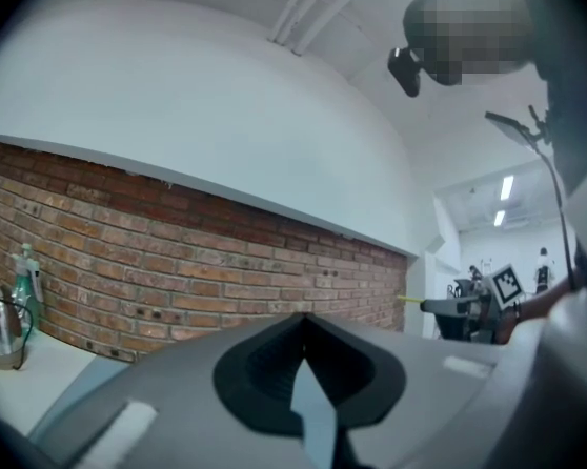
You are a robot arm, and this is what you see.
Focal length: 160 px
> Please tell me whether the spot at (x=372, y=102) or the spot at (x=211, y=302) is farther from the camera.
The spot at (x=372, y=102).
> Please tell me whether the spot at (x=305, y=294) or the spot at (x=426, y=117) is farther from the camera.
The spot at (x=426, y=117).
> Please tell me whether the spot at (x=208, y=290) or the spot at (x=419, y=145) is farther from the camera.
The spot at (x=419, y=145).
> From where this photo was taken, how far away is the spot at (x=195, y=187)? (in cm)
Roughly 49.7cm.
> From the spot at (x=426, y=117), how far is the spot at (x=305, y=294)? (in cm)
Roughly 258.7cm.
> Please compute the straight-line distance between the spot at (x=419, y=145) and the spot at (x=208, y=290). (in cm)
Roughly 254.0cm.
> Calculate the distance from the spot at (x=211, y=302) to the spot at (x=372, y=102). (in cm)
Roughly 236.0cm.
